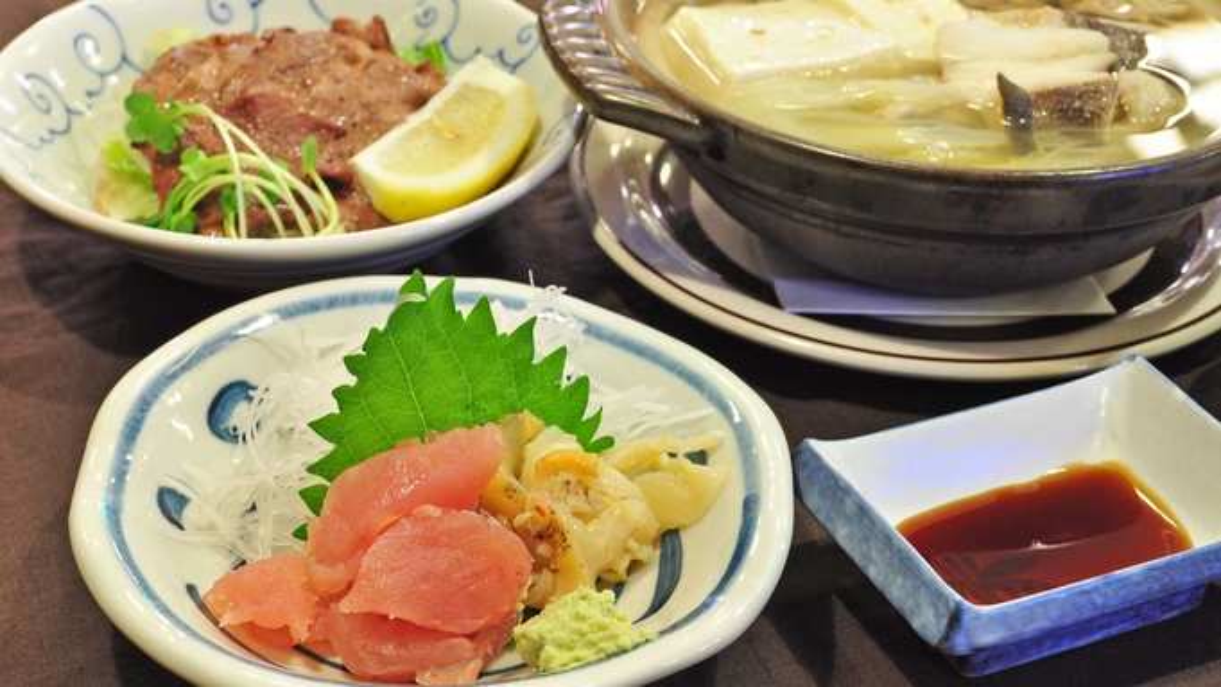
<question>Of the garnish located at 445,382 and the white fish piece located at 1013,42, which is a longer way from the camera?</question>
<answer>the white fish piece</answer>
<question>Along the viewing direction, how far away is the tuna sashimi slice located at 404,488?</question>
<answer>34.1 centimeters</answer>
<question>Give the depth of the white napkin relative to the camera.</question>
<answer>43.6 centimeters</answer>
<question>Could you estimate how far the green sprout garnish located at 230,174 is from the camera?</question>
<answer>44.7 centimeters</answer>
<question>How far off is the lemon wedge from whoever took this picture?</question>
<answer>47.1 centimeters</answer>
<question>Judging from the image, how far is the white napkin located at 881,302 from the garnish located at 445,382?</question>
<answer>13.3 centimeters</answer>
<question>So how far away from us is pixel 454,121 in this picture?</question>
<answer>47.7 centimeters</answer>
